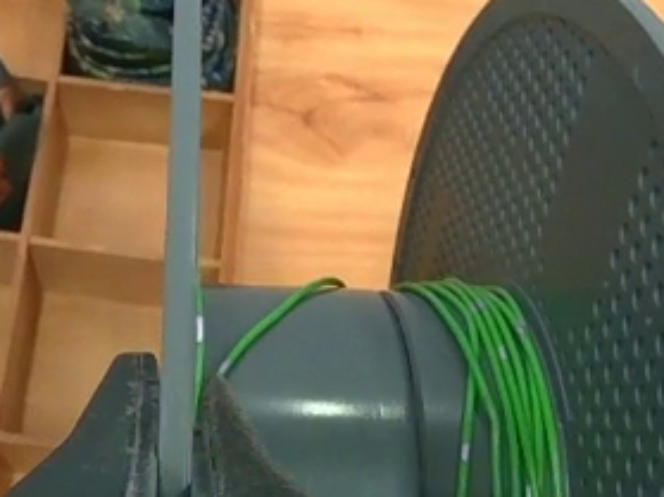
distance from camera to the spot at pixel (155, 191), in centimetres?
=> 48.8 centimetres
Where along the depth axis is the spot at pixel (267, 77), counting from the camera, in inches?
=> 21.1 inches
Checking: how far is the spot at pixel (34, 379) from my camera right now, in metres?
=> 0.434 metres
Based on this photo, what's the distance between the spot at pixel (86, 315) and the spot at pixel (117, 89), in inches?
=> 4.1 inches
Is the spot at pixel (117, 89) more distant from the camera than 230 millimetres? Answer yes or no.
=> yes
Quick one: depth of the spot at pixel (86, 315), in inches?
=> 17.8 inches
